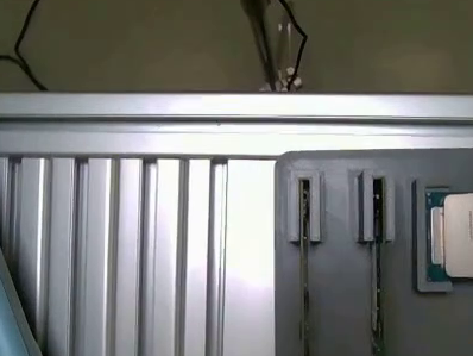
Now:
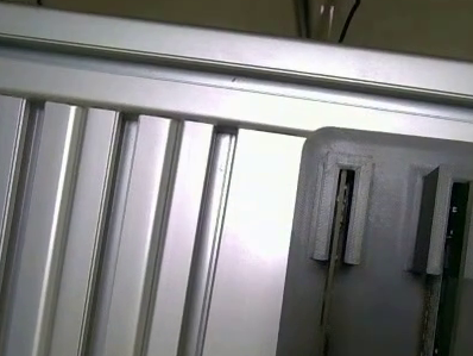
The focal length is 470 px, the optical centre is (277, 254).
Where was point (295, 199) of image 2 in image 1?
[273, 203]
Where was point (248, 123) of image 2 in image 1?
[234, 155]
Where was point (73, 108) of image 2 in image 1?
[108, 161]
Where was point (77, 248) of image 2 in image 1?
[125, 258]
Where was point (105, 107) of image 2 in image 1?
[131, 157]
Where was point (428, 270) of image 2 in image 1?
[365, 238]
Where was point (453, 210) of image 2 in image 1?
[376, 197]
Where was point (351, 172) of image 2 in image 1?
[306, 181]
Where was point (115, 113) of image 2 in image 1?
[139, 160]
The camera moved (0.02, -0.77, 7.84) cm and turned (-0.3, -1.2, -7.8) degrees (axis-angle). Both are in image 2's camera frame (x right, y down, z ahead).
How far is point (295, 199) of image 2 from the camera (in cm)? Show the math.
Same point in image 1: (273, 203)
Lens distortion: small
Corrected for the turn = (273, 203) rotated by (0.3, 1.2, 7.8) degrees = (290, 201)
Parallax in x = 290 - 295 = -5 px, too small to triangulate
Depth by eye ≈ 17.8 cm
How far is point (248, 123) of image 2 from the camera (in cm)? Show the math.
Same point in image 1: (234, 155)
Lens distortion: small
Corrected for the turn = (234, 155) rotated by (0.3, 1.2, 7.8) degrees = (258, 148)
Parallax in y = 148 - 123 = 25 px
Pixels from centre = 148 - 254 = -106 px
Depth = (focal length · move down - pixels from centre · move ahead) / parallax = (470 · (-0.77) - (-106) · 7.84) / 25 = (-361.9 - (-831.04)) / 25 = 469.14 / 25 = 18.8 cm
